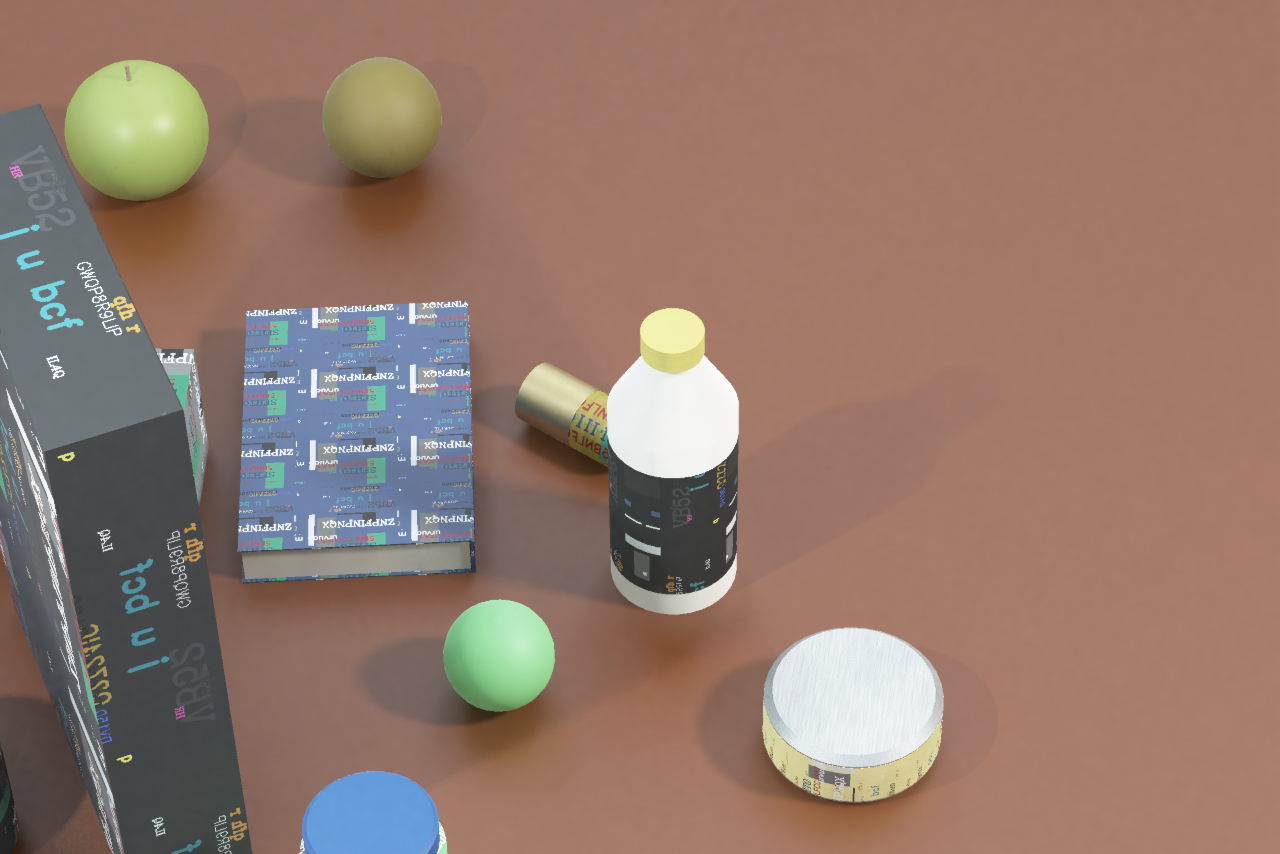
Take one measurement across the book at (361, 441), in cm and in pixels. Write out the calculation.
Real span: about 11.7 cm
Edges: (242, 446), (472, 438)
Span in pixels = sqrt((472 - 242)^2 + (446 - 438)^2) = 230 px
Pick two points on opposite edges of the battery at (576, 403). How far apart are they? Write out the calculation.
Real span: about 3.2 cm
Edges: (557, 439), (587, 384)
Span in pixels = sqrt((587 - 557)^2 + (439 - 384)^2) = 63 px
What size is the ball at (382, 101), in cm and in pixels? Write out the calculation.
Real span: about 6.6 cm
Edges: (382, 57), (382, 177)
Span in pixels = 177 - 57 = 120 px
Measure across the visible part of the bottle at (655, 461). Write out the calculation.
Real span: about 6.2 cm
Edges: (608, 461), (737, 461)
Span in pixels = 737 - 608 = 129 px
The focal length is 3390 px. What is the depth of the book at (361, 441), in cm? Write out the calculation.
Depth = focal length * real span / span in pixels = 3390 * 11.7 / 230 = 172.4 cm
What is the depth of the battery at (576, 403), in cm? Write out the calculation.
Depth = focal length * real span / span in pixels = 3390 * 3.2 / 63 = 172.2 cm
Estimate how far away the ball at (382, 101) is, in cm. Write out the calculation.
Depth = focal length * real span / span in pixels = 3390 * 6.6 / 120 = 186.4 cm
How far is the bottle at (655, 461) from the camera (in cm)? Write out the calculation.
Depth = focal length * real span / span in pixels = 3390 * 6.2 / 129 = 162.9 cm
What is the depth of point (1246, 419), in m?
1.766
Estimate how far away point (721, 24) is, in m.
1.993
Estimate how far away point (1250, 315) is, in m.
1.819
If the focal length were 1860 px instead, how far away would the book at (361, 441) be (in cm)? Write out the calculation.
Depth = focal length * real span / span in pixels = 1860 * 11.7 / 230 = 94.6 cm
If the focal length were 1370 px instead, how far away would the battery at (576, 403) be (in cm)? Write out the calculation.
Depth = focal length * real span / span in pixels = 1370 * 3.2 / 63 = 69.6 cm
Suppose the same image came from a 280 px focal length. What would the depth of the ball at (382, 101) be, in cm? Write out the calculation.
Depth = focal length * real span / span in pixels = 280 * 6.6 / 120 = 15.4 cm
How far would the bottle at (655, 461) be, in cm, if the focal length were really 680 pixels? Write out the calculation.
Depth = focal length * real span / span in pixels = 680 * 6.2 / 129 = 32.7 cm
